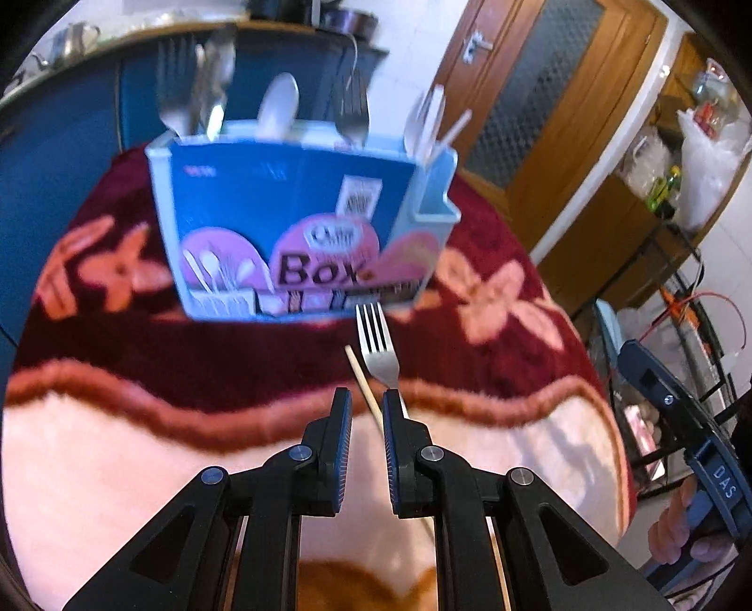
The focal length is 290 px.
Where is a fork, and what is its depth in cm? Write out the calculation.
Pixel: (377, 348)
Opposite edges: (361, 352), (392, 342)
Size in the image = √((392 - 361)² + (352 - 342)²) = 33 px
True size ≈ 2.3 cm
Depth = focal length · true size / size in the image = 290 · 2.3 / 33 = 20.2 cm
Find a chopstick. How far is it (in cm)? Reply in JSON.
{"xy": [356, 368], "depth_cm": 18.5}
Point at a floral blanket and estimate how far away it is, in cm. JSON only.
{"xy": [126, 395], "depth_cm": 12.6}
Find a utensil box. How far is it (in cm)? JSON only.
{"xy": [304, 225], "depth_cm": 13.9}
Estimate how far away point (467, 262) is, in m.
0.30
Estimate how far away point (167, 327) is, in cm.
15.8
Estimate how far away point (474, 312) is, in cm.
24.9
